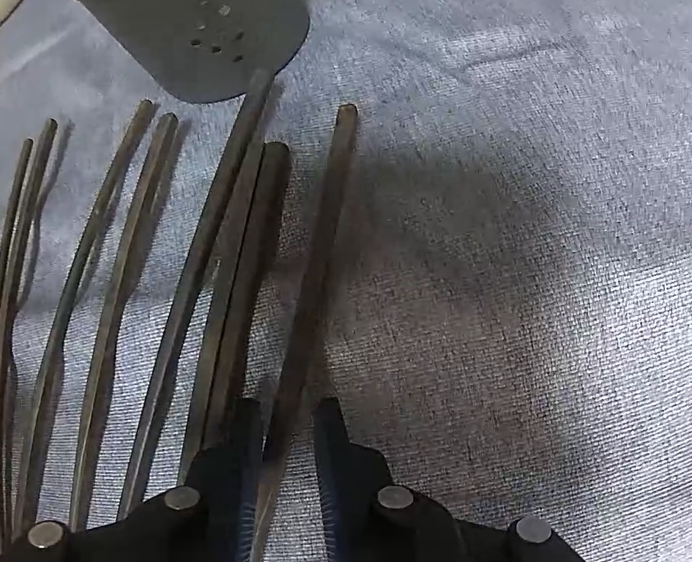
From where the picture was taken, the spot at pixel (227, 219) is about 0.148 meters away.
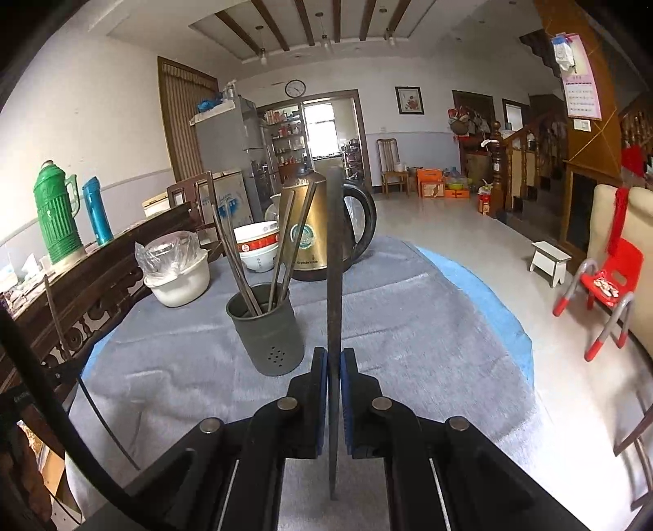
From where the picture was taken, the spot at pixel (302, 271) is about 0.519 meters away.
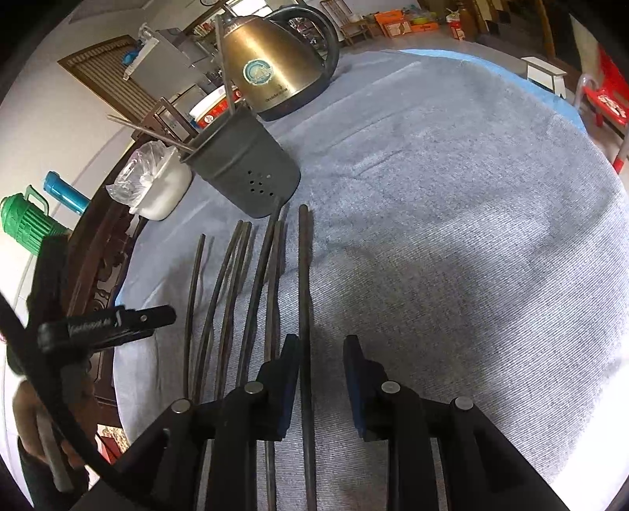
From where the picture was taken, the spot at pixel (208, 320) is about 0.207 meters away.
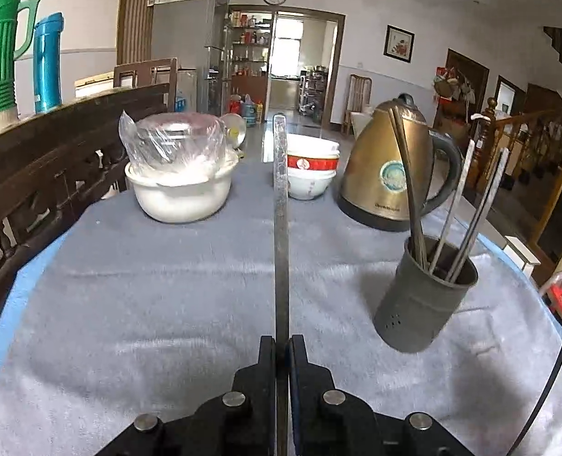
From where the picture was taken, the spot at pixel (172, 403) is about 0.185 meters away.
